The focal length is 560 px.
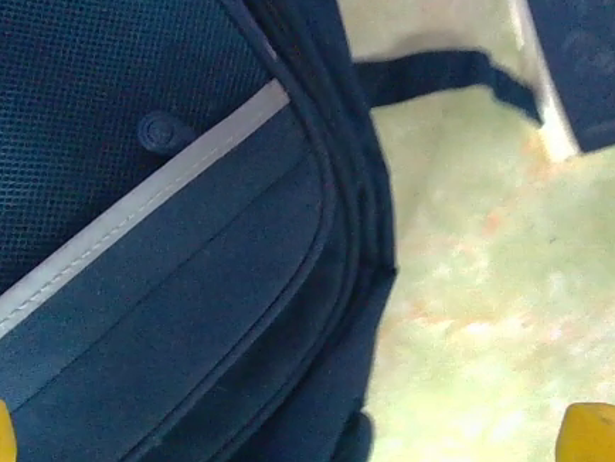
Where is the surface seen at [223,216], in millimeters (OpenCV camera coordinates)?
(-28, -5, 186)

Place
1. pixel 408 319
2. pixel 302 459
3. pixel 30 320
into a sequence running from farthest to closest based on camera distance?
pixel 408 319 > pixel 302 459 > pixel 30 320

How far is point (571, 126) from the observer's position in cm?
30.5

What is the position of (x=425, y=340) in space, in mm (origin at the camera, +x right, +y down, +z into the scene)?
(60, 56, 287)

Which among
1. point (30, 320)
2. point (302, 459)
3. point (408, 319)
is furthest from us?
point (408, 319)

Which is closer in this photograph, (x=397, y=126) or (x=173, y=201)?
(x=173, y=201)

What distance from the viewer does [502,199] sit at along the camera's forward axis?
308mm

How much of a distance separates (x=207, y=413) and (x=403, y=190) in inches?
5.95

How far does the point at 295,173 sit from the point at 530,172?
0.177 meters

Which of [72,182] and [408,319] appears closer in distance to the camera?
[72,182]

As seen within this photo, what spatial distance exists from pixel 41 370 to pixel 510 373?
9.39 inches

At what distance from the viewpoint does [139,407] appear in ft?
0.575

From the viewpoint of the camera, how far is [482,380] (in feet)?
0.980

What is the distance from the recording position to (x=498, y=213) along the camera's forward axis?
307 millimetres

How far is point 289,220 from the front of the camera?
19.4cm

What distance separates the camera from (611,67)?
32.1 centimetres

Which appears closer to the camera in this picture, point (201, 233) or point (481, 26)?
point (201, 233)

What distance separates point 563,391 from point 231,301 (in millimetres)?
223

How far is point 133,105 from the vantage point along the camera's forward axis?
0.176 metres

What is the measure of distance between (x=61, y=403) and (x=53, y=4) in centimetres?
12.5

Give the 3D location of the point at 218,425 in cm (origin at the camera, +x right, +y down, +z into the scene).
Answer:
(-3.1, 6.8, 19.3)

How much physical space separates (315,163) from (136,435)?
10.8cm

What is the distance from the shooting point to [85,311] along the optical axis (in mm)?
171
